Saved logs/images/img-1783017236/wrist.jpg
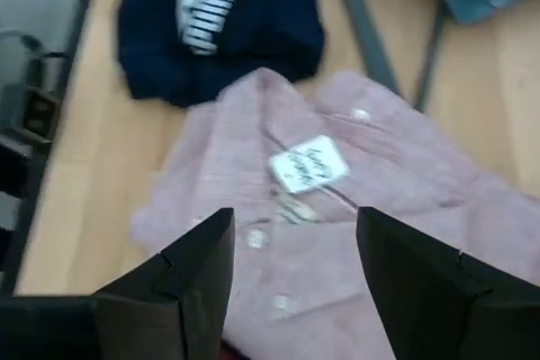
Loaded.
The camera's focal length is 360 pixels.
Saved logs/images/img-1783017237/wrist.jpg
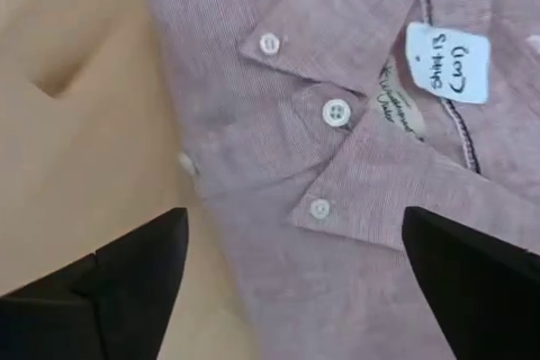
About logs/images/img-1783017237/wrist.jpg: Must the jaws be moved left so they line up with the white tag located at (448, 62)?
Nope
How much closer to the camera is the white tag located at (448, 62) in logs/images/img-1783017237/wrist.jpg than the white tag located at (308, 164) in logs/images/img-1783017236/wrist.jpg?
3.7 inches
